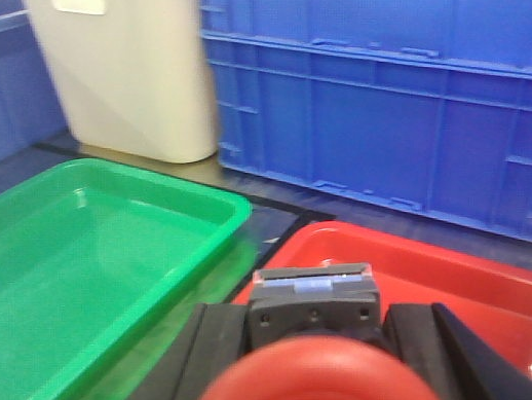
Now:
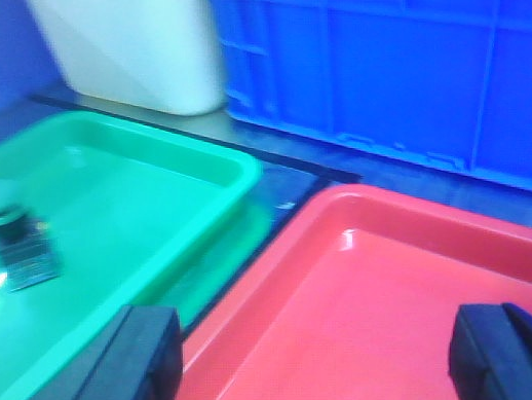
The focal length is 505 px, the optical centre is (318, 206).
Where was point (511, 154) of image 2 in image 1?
[460, 199]
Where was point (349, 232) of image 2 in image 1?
[327, 261]
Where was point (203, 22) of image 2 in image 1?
[202, 85]
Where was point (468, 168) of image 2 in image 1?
[424, 210]
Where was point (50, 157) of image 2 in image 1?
[59, 198]
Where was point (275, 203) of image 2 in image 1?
[261, 238]
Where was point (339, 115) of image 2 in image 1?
[317, 165]
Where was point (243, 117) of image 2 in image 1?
[233, 166]
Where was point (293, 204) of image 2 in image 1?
[277, 238]
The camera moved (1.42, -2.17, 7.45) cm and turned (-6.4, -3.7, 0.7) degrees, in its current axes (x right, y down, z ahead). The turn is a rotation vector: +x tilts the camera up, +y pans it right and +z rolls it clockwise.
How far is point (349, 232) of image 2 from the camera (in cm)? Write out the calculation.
Match in image 1: (327, 261)
Lens distortion: small
With the camera's turn undone = (327, 261) rotated by (6.4, 3.7, -0.7) degrees = (360, 204)
Parallax in y = 204 - 232 = -28 px
Pixels from centre = 204 - 206 = -2 px
Depth = (focal length × move down - pixels from centre × move ahead) / parallax = (505 × (-2.17) - (-2) × 7.45) / (-28) = (-1095.85 - (-14.9)) / (-28) = -1080.95 / (-28) = 38.6 cm
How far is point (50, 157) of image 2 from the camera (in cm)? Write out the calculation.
Match in image 1: (59, 198)
Lens distortion: small
With the camera's turn undone = (59, 198) rotated by (6.4, 3.7, -0.7) degrees = (97, 145)
Parallax in x = 97 - 50 = 47 px
Pixels from centre = 97 - 318 = -221 px
Depth = (focal length × move right - pixels from centre × move ahead) / parallax = (505 × 1.42 - (-221) × 7.45) / 47 = (717.1 - (-1646.45)) / 47 = 2363.55 / 47 = 50.3 cm
